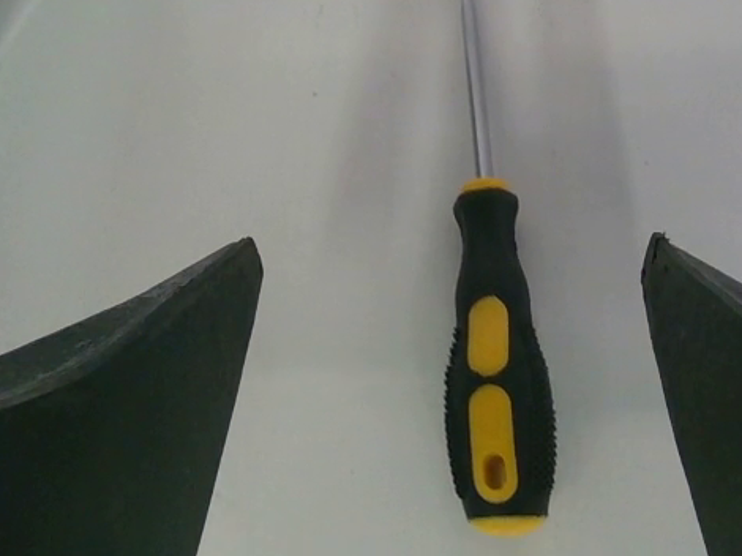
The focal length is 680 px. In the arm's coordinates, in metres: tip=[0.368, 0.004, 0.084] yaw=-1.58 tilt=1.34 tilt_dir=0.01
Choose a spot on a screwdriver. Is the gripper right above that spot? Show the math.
Screwdriver: at (499, 398)
Where the gripper would land: (469, 316)
Error right in the picture ≈ 0.008 m
Error up in the picture ≈ -0.024 m
Picture right, in the arm's axes = (cos(yaw), sin(yaw)) = (cos(-1.58), sin(-1.58)) = (-0.009, -1.000)
Picture up, in the arm's axes = (-sin(yaw), cos(yaw)) = (1.000, -0.009)
Move = error right × picture right + error up × picture up = 0.008 × (-0.009, -1.000) + (-0.024) × (1.000, -0.009) = (-0.024, -0.008) m
Goal = tip + move = (0.368, 0.004) + (-0.024, -0.008) = (0.344, -0.004) m
Distance to move = √((-0.024)² + (-0.008)²) = 0.025 m
Lined up (within 0.02 m)? 0.025 ≥ 0.02, so no
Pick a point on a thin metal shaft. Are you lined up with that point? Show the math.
Thin metal shaft: at (468, 0)
Where the gripper would land: (469, 316)
Error right in the picture ≈ -0.001 m
Error up in the picture ≈ 0.130 m
Picture right, in the arm's axes = (cos(yaw), sin(yaw)) = (cos(-1.58), sin(-1.58)) = (-0.009, -1.000)
Picture up, in the arm's axes = (-sin(yaw), cos(yaw)) = (1.000, -0.009)
Move = error right × picture right + error up × picture up = -0.001 × (-0.009, -1.000) + 0.130 × (1.000, -0.009) = (0.130, 0.000) m
Goal = tip + move = (0.368, 0.004) + (0.130, 0.000) = (0.498, 0.004) m
Distance to move = √(0.130² + 0.000²) = 0.130 m
Lined up (within 0.02 m)? 0.130 ≥ 0.02, so no
